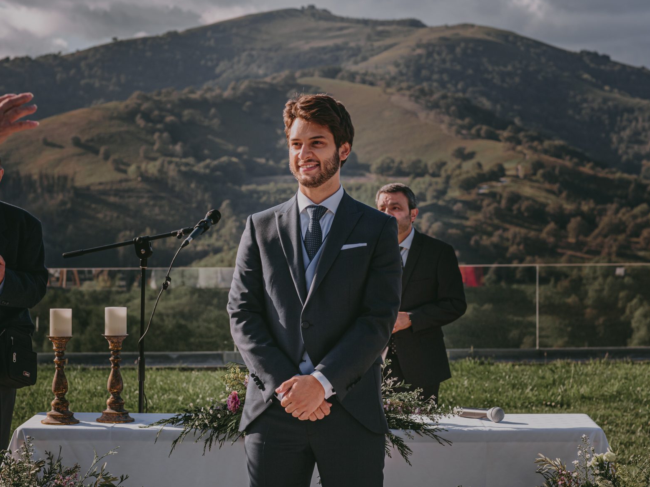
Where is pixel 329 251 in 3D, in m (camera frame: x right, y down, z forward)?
(0.01, 0.03, 2.30)

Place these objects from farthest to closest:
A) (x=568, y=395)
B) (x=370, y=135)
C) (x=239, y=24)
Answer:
1. (x=239, y=24)
2. (x=370, y=135)
3. (x=568, y=395)

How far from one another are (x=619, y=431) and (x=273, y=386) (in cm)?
507

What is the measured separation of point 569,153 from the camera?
39.5m

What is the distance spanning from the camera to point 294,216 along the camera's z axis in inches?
94.7

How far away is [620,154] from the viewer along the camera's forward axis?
43.4 m

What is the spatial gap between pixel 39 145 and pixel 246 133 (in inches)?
427

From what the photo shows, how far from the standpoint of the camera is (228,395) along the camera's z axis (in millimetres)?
2994

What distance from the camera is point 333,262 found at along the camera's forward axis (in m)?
2.29

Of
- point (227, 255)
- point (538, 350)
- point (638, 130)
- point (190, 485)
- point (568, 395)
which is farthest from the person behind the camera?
point (638, 130)

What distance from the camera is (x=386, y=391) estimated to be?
3028 mm

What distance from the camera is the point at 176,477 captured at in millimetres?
2869

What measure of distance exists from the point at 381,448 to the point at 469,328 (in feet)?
28.4

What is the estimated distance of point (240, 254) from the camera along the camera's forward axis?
2427 mm

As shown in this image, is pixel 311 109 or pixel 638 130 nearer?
pixel 311 109

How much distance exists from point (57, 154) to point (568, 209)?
2528cm

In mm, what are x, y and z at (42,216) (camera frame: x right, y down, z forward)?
(-13251, -1282, 32711)

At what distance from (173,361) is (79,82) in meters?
40.0

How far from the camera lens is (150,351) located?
1057 centimetres

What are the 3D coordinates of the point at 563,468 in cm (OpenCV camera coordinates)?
(94, 89, 279)

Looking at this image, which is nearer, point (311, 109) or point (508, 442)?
point (311, 109)

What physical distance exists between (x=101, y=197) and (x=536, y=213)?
20.8 m
